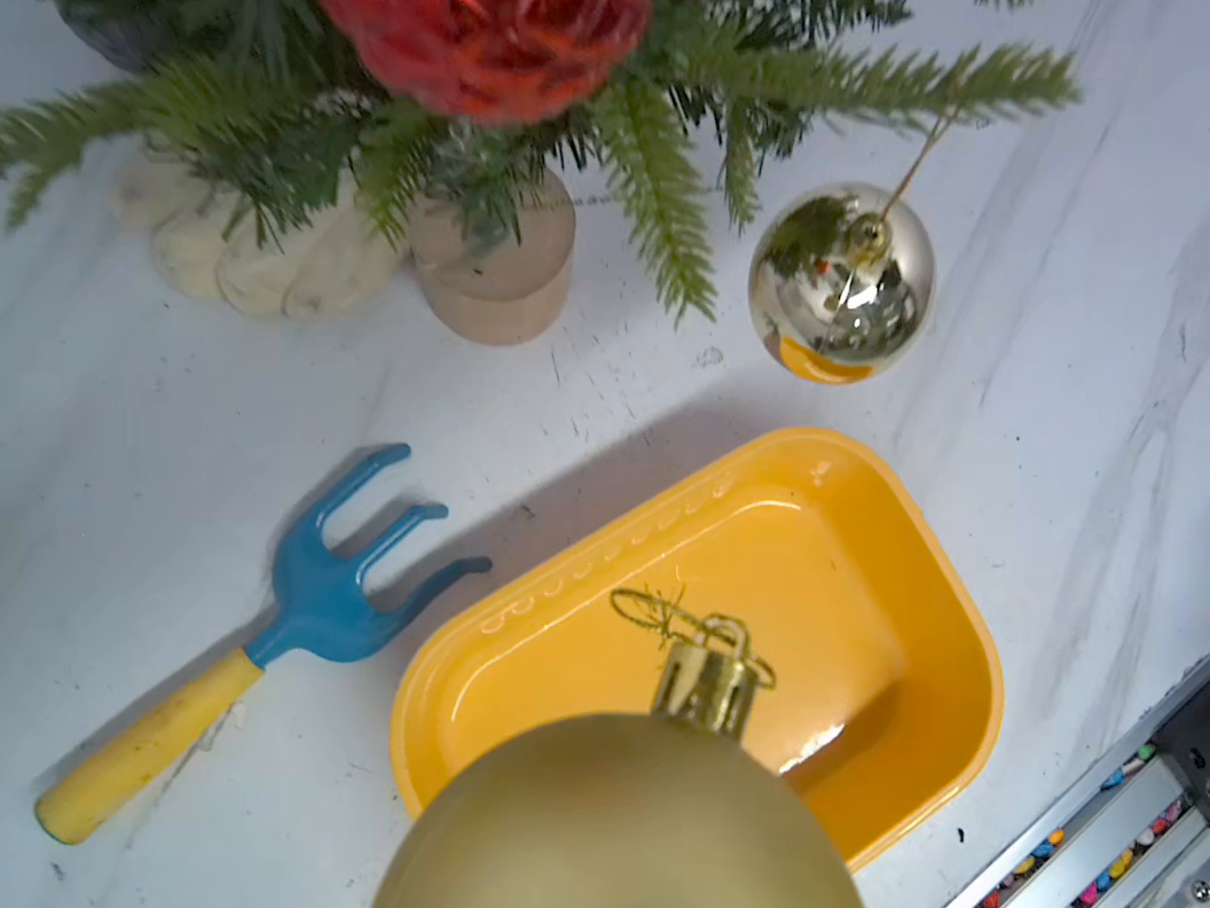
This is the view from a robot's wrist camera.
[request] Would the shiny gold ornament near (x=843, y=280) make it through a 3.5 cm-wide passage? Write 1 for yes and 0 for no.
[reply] 0
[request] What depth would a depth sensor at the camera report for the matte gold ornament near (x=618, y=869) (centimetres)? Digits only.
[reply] 6.8
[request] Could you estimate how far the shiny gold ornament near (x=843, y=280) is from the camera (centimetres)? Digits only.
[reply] 23.8
